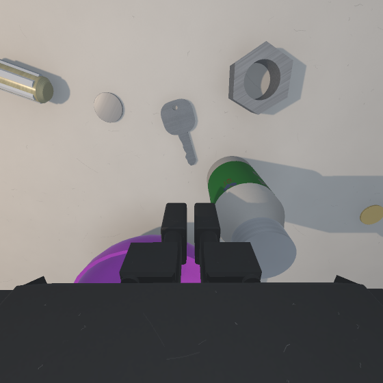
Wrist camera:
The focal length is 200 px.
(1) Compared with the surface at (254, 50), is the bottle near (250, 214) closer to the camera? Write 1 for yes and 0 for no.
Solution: 1
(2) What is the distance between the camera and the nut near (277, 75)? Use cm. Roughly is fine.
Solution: 14 cm
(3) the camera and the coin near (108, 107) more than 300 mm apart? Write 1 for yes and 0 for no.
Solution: 0
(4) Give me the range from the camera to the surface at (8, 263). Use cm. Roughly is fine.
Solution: 24 cm
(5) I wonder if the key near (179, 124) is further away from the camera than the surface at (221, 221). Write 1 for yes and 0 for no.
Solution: 1
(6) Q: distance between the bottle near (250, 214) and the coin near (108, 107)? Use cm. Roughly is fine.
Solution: 14 cm
